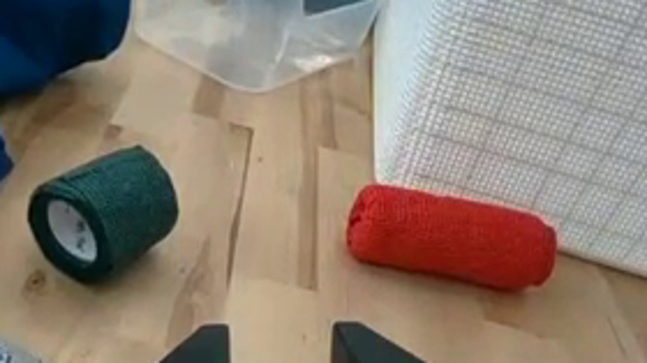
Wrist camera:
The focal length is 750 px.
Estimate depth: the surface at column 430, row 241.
38.7 centimeters
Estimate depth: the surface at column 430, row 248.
38.8 centimeters
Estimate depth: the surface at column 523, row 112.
40.8 centimeters
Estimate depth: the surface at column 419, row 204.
39.1 centimeters
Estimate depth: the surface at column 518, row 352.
37.6 centimeters
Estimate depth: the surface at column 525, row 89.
40.0 centimeters
